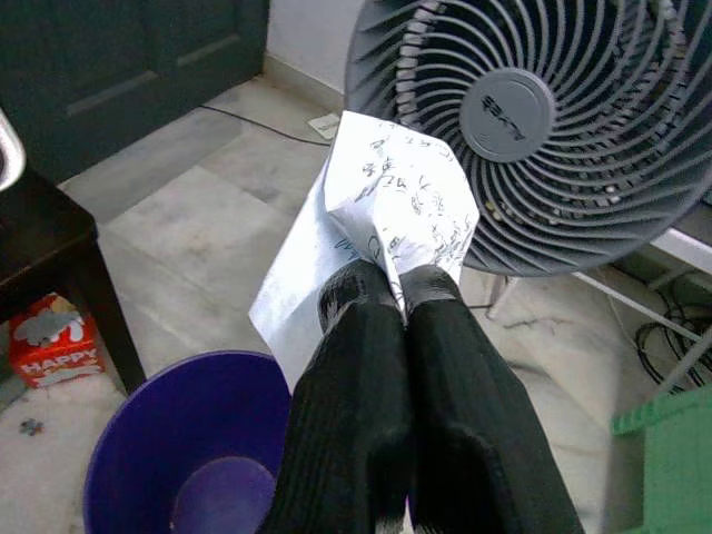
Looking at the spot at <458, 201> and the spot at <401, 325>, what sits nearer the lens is the spot at <401, 325>.
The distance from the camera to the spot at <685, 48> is 24 cm.
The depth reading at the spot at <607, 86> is 27 cm.
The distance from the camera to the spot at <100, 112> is 98 cm.
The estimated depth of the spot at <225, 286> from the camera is 93 cm.
